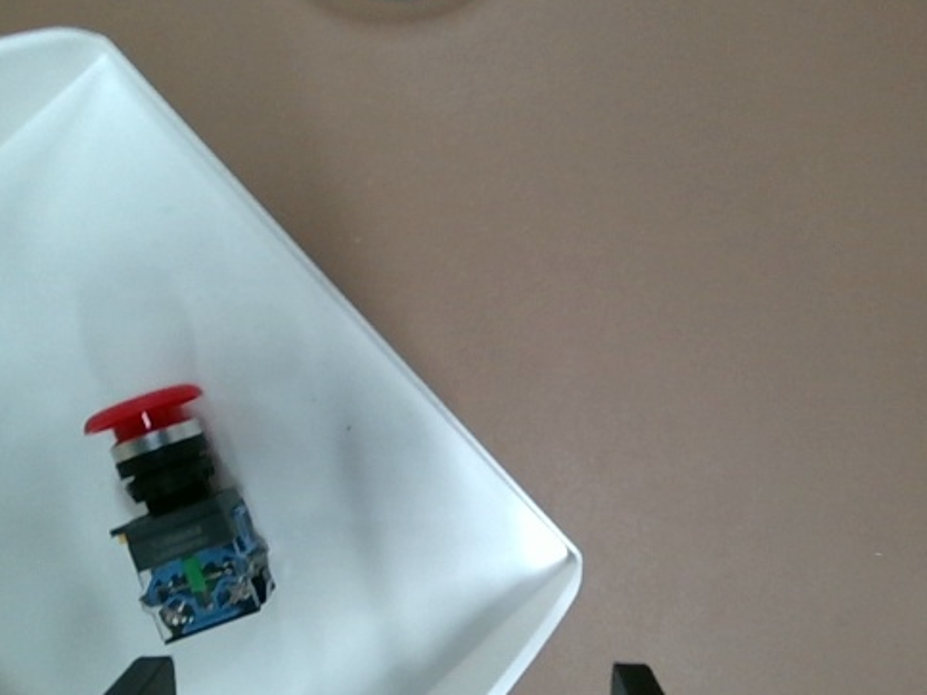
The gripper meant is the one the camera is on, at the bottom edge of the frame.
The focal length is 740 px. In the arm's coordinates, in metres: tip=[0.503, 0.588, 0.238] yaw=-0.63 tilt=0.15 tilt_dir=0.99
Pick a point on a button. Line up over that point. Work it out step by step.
Button: pixel (173, 506)
Spot straight below the gripper: (418, 588)
Offset right in the image ≈ -0.076 m
Offset up in the image ≈ 0.033 m
Image right, in the arm's axes = (cos(yaw), sin(yaw)) = (cos(-0.63), sin(-0.63)) = (0.808, -0.589)
Image up, in the arm's axes = (-sin(yaw), cos(yaw)) = (0.589, 0.808)
Move = offset right × image right + offset up × image up = -0.076 × (0.808, -0.589) + 0.033 × (0.589, 0.808) = (-0.042, 0.071) m
New position = tip + move = (0.503, 0.588) + (-0.042, 0.071) = (0.461, 0.659) m
Distance to move = √((-0.042)² + 0.071²) = 0.082 m
Lined up already (within 0.02 m)? 0.082 ≥ 0.02, so no
